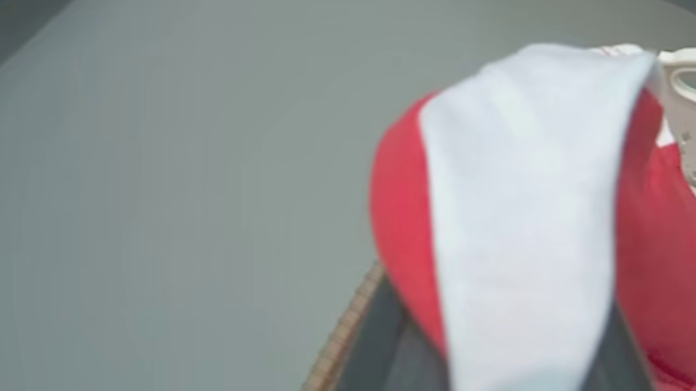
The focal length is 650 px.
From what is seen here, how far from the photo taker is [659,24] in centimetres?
41.4

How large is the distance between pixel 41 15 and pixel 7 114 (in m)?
0.092

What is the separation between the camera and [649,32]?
1.357 feet

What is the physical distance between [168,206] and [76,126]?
0.103 meters

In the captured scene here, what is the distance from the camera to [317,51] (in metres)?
0.473

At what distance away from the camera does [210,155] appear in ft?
1.503

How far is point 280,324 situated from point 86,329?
118mm

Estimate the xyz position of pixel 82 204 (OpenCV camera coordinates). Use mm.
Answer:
(-171, 3, 466)

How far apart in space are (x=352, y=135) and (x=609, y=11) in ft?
0.671

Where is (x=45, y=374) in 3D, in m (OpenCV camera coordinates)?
(-0.170, 0.100, 0.424)

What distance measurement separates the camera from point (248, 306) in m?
0.410

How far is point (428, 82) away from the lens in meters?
0.441

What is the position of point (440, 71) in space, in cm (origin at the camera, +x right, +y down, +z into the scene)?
(6.4, -8.6, 44.3)

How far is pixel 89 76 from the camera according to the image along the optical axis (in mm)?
510

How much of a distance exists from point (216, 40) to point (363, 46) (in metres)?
0.113

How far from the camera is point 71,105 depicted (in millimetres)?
502

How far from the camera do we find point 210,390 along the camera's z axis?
1.302ft
